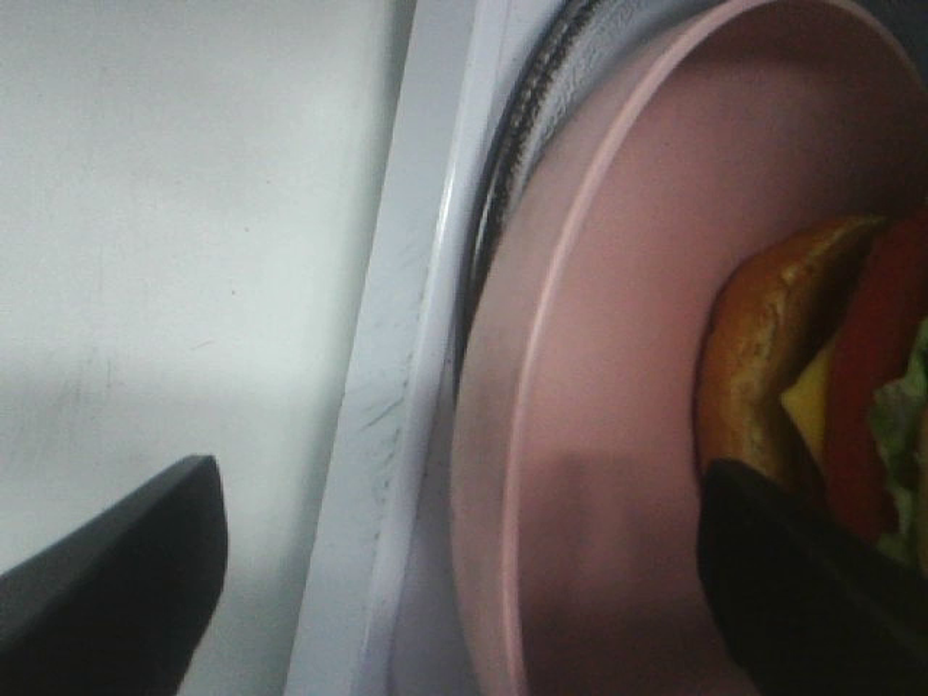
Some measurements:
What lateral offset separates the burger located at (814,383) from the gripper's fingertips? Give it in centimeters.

It comes to 7.6 centimeters to the right.

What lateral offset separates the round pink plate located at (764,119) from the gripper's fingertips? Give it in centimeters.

It comes to 8.2 centimeters to the right.

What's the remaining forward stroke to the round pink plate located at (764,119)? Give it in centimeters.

Around 9.7 centimeters forward.

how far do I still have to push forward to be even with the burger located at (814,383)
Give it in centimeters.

About 3.9 centimeters.

